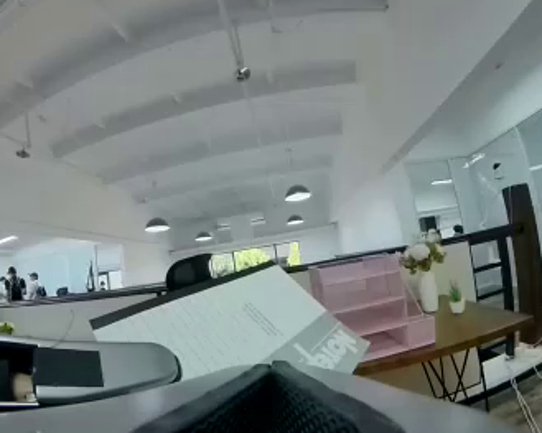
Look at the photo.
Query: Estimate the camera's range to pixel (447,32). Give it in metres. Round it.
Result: 1.5 metres.
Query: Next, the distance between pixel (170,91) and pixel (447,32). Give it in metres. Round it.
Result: 3.3 metres.
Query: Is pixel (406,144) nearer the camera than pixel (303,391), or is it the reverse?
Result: Pixel (303,391).
